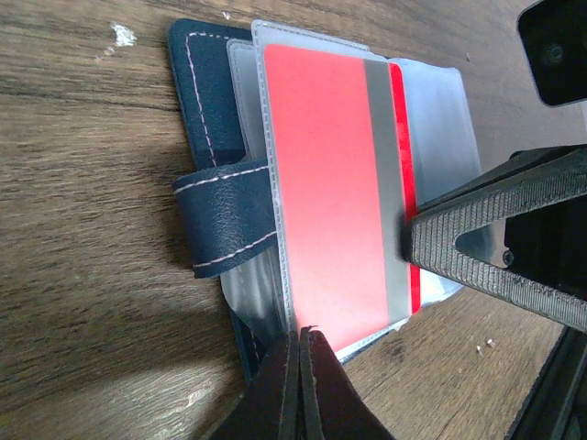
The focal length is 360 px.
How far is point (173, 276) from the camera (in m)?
0.084
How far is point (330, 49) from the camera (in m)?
0.102
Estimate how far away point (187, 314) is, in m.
0.085
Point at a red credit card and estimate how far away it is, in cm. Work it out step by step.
Pixel: (341, 162)
Opposite edges: (332, 54), (357, 340)
Size in the image = √((357 − 332)² + (340 − 54)²) = 287 px
True size ≈ 8.4 cm
Depth = focal length × true size ÷ size in the image = 360 × 8.4 ÷ 287 = 10.5 cm
